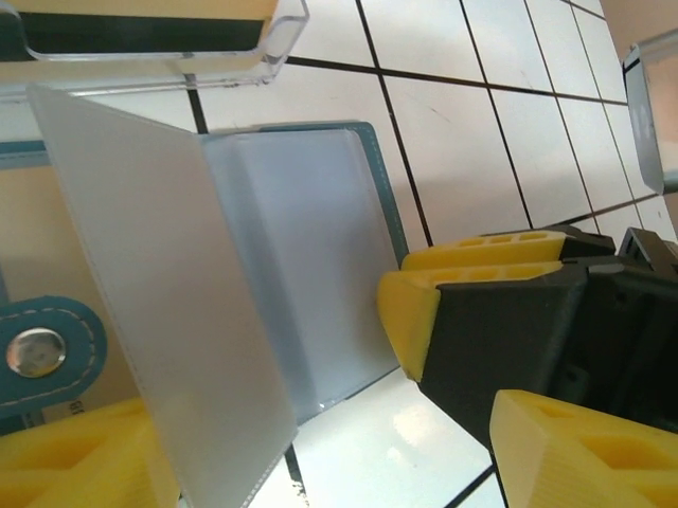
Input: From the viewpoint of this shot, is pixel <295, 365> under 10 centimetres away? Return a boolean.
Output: False
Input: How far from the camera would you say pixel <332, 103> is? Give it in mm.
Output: 184 millimetres.
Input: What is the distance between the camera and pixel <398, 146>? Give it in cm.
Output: 20.5 centimetres.
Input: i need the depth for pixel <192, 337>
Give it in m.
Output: 0.093 metres.
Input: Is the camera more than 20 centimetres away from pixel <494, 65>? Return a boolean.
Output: True
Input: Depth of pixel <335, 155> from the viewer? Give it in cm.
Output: 16.3 centimetres.
